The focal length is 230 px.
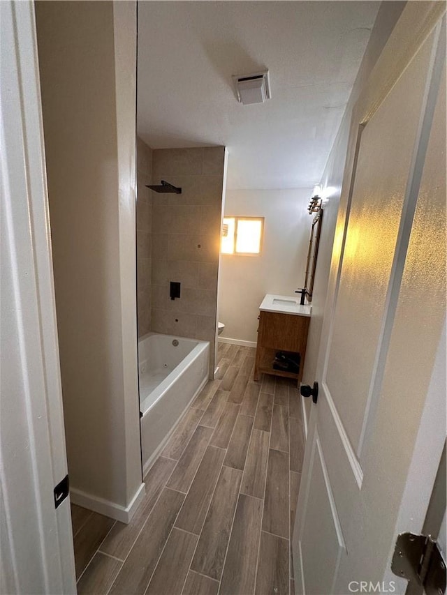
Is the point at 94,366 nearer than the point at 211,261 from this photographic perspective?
Yes

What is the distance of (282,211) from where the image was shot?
3.50 meters

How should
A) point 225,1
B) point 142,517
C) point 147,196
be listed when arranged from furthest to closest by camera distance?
point 147,196 → point 142,517 → point 225,1

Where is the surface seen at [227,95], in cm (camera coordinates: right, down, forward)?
(3, -139, 158)

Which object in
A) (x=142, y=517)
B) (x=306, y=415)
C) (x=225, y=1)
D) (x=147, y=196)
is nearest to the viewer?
(x=225, y=1)

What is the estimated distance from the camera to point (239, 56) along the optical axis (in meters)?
1.26

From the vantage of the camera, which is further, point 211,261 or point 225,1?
point 211,261

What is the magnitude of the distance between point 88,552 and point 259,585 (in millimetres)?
868

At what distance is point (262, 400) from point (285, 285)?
180cm

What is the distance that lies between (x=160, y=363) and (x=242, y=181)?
2.72 meters

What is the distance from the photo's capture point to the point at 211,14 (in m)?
1.06

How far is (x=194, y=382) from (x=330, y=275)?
1.89 m

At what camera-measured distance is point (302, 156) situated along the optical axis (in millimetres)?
2420

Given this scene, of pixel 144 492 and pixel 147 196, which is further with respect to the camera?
pixel 147 196

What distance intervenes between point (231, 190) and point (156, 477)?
3667 mm

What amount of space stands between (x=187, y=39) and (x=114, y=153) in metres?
0.80

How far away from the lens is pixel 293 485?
5.22 ft

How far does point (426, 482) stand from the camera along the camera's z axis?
33cm

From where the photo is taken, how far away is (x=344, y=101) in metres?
1.57

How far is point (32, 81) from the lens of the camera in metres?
0.42

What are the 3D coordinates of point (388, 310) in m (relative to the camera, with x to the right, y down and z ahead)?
(0.36, 0.03, 0.51)

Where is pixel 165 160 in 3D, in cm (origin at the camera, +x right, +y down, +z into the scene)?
(-64, -152, 255)

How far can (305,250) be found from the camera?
346cm
